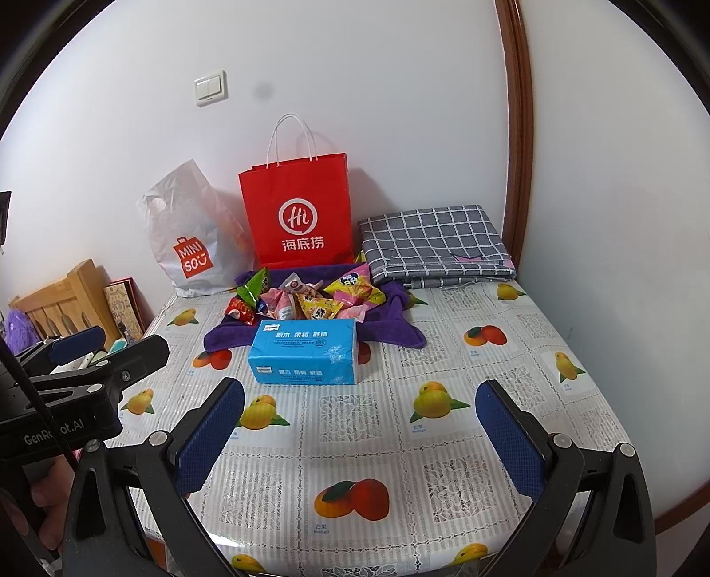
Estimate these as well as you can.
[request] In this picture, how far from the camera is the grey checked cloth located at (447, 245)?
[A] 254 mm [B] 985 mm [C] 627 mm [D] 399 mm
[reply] C
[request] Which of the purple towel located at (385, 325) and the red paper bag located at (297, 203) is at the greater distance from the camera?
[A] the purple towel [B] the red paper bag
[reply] B
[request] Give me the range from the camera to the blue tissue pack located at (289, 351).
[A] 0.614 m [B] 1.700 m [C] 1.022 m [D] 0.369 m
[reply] D
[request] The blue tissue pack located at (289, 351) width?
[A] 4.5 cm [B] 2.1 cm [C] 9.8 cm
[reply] C
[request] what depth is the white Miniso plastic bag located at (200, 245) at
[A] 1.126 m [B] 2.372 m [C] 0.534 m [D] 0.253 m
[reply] C
